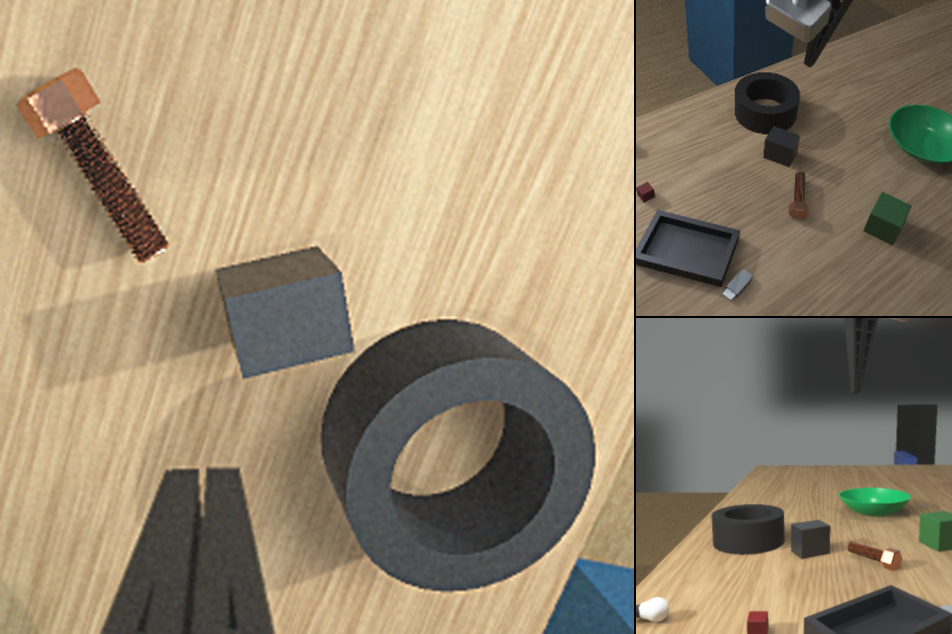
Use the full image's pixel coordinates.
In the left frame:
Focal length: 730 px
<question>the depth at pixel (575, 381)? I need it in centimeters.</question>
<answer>38.4 centimeters.</answer>
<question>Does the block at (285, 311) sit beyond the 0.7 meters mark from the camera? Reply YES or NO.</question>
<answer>NO.</answer>
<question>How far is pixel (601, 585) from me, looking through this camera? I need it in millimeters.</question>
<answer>Depth: 1551 millimeters.</answer>
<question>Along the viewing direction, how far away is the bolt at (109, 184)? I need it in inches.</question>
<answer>The depth is 11.1 inches.</answer>
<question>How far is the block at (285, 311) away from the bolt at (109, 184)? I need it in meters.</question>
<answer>I get 0.087 meters.</answer>
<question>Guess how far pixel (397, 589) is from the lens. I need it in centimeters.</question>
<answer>About 40.3 centimeters.</answer>
